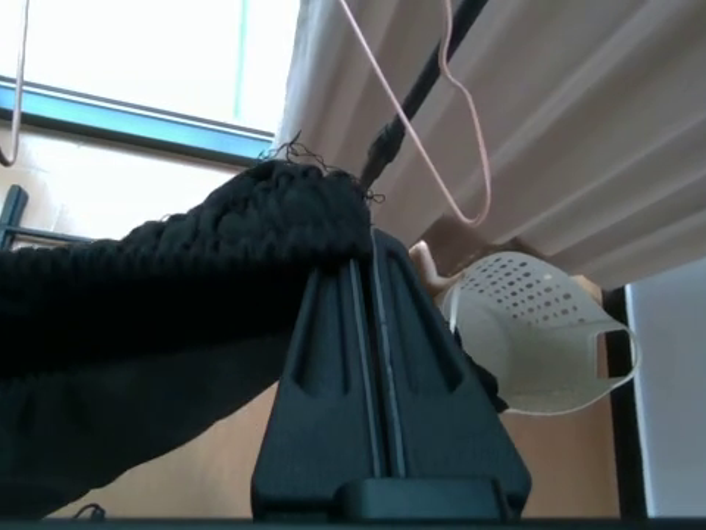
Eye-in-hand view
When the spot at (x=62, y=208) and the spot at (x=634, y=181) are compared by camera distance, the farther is the spot at (x=62, y=208).
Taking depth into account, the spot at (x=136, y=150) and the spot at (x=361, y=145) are 64cm apart.
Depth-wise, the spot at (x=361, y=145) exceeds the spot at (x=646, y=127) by 15cm.
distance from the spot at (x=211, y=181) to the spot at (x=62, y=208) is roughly 36cm
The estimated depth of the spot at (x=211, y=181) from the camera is 121cm.
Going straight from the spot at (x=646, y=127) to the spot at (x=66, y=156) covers 121cm.
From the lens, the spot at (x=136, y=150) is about 117cm away.
